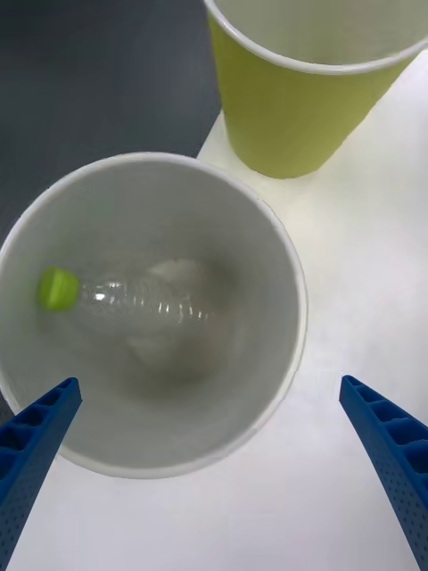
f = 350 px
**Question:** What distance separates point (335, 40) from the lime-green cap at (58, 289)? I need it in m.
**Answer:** 0.414

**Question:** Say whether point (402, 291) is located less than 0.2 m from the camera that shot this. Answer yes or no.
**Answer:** no

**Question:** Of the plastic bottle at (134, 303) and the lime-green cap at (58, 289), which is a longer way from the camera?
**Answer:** plastic bottle

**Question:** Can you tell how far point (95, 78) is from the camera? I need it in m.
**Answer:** 0.519

